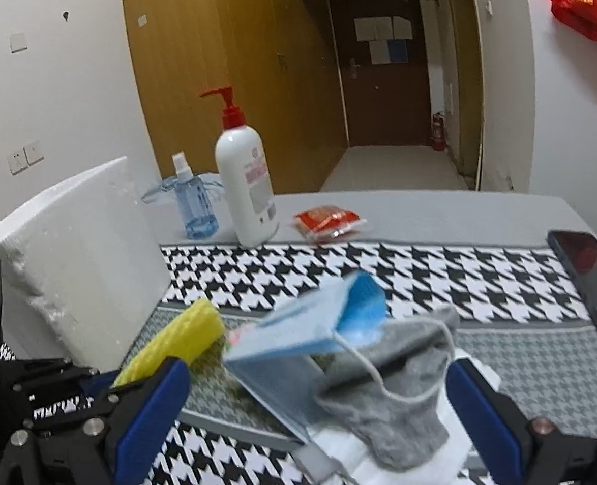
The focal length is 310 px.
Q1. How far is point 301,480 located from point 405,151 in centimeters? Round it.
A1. 363

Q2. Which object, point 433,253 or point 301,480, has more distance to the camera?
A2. point 433,253

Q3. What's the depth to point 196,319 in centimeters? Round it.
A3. 20

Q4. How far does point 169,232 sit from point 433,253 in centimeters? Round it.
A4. 41

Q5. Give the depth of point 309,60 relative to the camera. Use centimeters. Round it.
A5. 233

